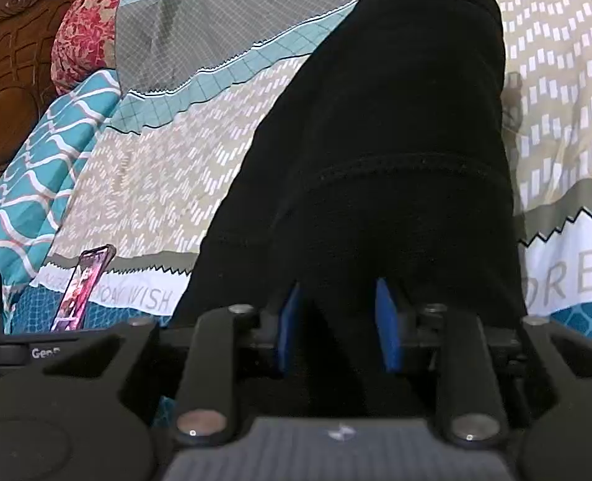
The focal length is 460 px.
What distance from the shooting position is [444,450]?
53mm

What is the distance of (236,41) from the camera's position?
0.715 meters

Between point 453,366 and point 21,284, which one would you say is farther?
point 21,284

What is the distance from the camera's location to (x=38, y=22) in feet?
3.476

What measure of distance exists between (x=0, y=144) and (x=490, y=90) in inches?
46.26

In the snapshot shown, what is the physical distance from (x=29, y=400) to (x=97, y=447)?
0.017 meters

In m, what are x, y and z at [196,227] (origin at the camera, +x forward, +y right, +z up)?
(0.433, -0.094, 0.011)

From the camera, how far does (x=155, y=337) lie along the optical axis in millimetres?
91

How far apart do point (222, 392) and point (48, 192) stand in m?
0.783

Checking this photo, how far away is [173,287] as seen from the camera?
0.399 metres

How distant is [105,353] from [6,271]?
72.1 centimetres

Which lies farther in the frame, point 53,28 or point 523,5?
point 53,28

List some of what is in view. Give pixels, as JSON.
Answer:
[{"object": "phone", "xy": [83, 285]}]

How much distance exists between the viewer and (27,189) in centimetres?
72.7

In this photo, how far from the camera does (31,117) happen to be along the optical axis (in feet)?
3.410

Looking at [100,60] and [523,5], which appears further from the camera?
[100,60]

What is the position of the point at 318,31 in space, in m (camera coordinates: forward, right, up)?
(0.552, 0.025, 0.267)

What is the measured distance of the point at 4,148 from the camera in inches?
39.07
